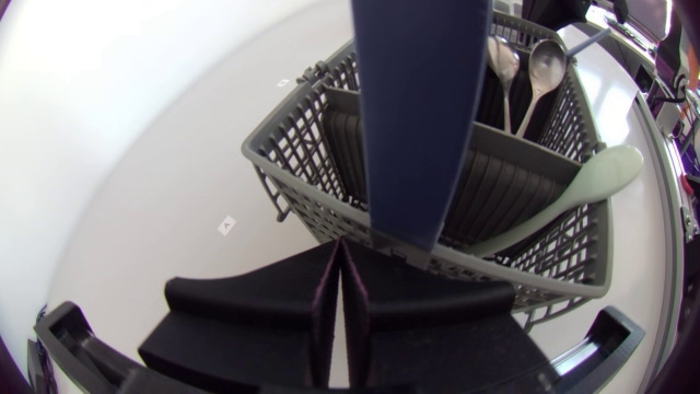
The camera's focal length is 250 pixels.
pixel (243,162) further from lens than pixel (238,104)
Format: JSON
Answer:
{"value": false}
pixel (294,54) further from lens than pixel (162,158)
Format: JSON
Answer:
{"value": true}
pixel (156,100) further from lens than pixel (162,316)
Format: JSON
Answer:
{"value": true}
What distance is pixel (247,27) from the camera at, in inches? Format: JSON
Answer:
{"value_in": 20.6}
